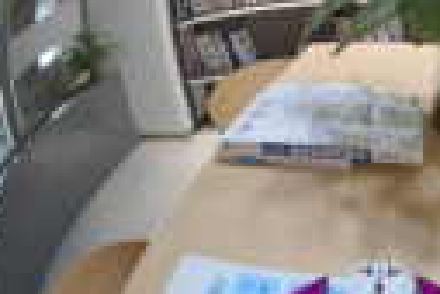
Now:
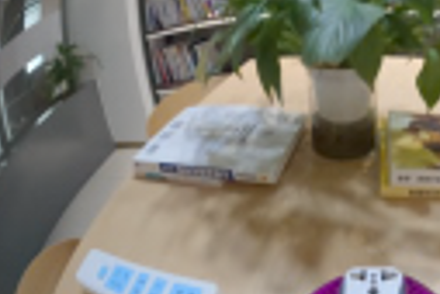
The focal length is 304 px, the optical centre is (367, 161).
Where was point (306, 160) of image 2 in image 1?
[434, 142]
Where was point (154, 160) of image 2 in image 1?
[253, 140]
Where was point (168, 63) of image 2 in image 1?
[199, 53]
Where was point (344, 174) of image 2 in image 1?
out of view
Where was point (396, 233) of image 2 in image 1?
out of view
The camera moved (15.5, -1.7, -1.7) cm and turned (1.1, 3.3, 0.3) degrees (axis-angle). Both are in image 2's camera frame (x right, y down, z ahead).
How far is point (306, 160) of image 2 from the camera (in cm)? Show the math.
Match in image 1: (434, 142)
Lens distortion: small
With the camera's turn undone = (434, 142) rotated by (-1.1, -3.3, -0.3) degrees = (416, 148)
Parallax in x = 416 - 306 = 110 px
Pixels from centre = 416 - 367 = 49 px
Depth = (focal length * move right - pixels from centre * move ahead) / parallax = (304 * 15.5 - 49 * (-1.7)) / 110 = (4712 - (-83.3)) / 110 = 4795.3 / 110 = 43.6 cm
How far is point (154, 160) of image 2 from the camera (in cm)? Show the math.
Match in image 1: (253, 140)
Lens distortion: too large to triangulate
Depth by eye ~ 36.6 cm
